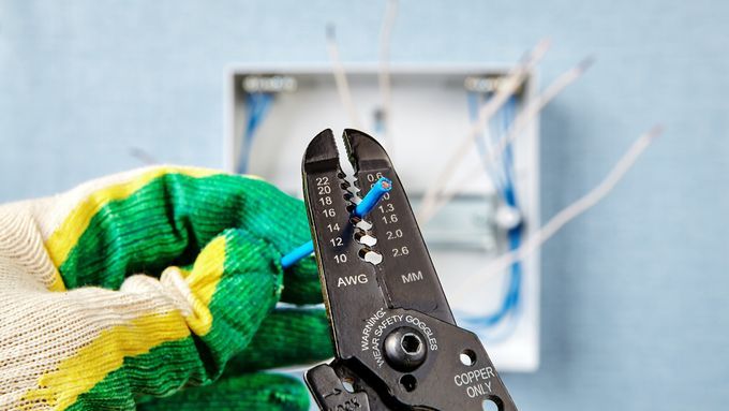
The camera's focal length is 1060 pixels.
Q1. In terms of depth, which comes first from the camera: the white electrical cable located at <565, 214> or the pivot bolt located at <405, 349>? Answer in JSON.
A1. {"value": "pivot bolt"}

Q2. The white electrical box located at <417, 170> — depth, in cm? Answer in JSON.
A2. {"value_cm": 60.0}

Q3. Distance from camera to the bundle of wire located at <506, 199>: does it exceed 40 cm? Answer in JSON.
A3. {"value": true}

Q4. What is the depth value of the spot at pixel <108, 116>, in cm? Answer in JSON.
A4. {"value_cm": 61.6}

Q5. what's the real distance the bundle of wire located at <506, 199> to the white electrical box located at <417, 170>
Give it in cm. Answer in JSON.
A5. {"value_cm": 5.3}

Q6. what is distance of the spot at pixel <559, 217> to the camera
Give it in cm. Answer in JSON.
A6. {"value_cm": 60.8}

